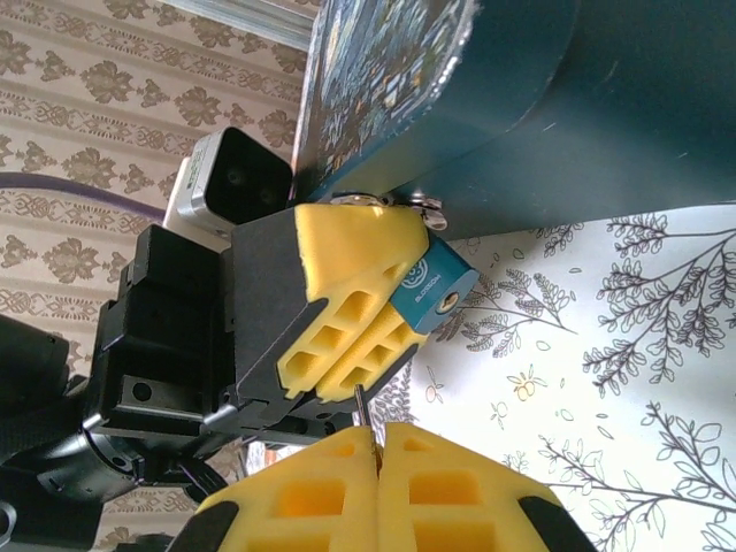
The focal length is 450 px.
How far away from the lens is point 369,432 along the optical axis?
8.7cm

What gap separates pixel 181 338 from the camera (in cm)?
14.2

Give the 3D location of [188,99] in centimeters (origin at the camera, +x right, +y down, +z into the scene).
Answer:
(-30.4, -29.2, 73.9)

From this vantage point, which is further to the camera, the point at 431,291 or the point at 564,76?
the point at 431,291

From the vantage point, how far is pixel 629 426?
0.12 meters

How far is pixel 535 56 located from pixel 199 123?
2.564 ft

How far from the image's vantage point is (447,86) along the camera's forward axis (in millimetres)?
65

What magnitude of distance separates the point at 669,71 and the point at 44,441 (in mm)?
226

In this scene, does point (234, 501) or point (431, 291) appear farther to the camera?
point (431, 291)

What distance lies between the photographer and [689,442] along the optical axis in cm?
10.3

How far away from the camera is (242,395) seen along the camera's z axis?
0.13m

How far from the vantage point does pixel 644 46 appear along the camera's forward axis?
0.07 meters

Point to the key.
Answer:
(361,405)

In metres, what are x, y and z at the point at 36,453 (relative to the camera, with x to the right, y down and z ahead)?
(-0.138, 0.073, 0.182)

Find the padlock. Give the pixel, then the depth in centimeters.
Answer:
(436,290), 12.4 centimeters

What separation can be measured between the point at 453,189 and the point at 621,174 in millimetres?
39

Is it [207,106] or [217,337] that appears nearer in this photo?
[217,337]

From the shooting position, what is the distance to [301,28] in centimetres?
78.4
